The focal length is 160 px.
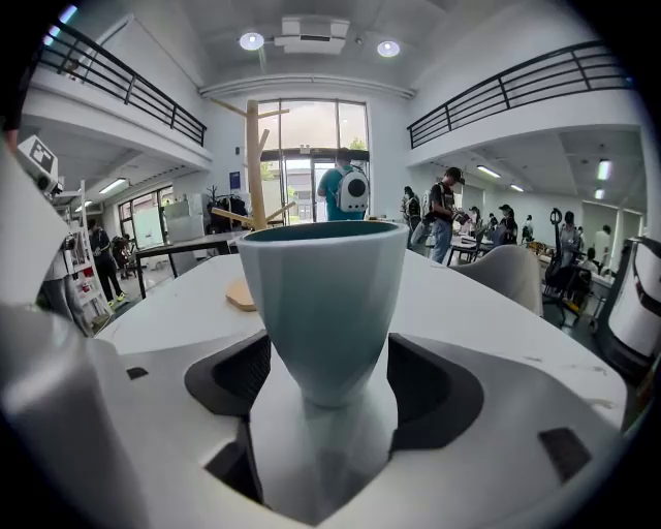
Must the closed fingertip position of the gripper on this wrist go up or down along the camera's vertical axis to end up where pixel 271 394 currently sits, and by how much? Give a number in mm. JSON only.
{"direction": "down", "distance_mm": 58}

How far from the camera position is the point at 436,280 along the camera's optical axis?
27.9 cm

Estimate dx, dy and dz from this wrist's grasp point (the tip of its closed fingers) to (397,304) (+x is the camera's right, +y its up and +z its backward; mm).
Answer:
(111, -13, -111)

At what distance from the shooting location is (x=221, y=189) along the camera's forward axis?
350.0 centimetres

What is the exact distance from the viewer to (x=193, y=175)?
321.6 cm

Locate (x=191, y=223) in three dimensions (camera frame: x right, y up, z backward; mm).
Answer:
(-1393, 374, -1295)

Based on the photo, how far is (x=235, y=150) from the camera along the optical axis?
3.26 metres

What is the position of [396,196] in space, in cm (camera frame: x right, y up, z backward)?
(197.4, 181.3, -410.7)

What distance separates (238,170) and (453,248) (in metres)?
5.03

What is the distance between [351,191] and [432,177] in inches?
165.48

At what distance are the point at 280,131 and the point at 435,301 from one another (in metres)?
4.97

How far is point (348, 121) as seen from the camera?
3.55 meters

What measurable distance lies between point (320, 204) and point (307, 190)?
0.52 metres

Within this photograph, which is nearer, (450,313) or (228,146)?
(450,313)

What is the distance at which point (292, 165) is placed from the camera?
149.87 inches

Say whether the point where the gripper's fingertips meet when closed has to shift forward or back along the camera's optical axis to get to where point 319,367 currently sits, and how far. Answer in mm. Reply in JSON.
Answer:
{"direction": "back", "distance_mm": 44}

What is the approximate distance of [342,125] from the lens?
11.750ft

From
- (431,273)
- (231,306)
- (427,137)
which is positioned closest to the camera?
(231,306)

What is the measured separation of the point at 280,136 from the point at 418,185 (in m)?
4.18

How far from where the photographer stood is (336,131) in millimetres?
3627

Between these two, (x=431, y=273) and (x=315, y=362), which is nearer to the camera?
(x=315, y=362)

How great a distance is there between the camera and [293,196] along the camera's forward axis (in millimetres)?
4071

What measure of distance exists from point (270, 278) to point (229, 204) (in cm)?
437.6

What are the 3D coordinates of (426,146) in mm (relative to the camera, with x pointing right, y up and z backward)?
(2548, 2938, -3119)

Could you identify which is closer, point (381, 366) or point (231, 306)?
point (381, 366)

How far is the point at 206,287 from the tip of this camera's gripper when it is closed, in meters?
0.32

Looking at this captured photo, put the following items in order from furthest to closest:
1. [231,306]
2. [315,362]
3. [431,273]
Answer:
[431,273], [231,306], [315,362]
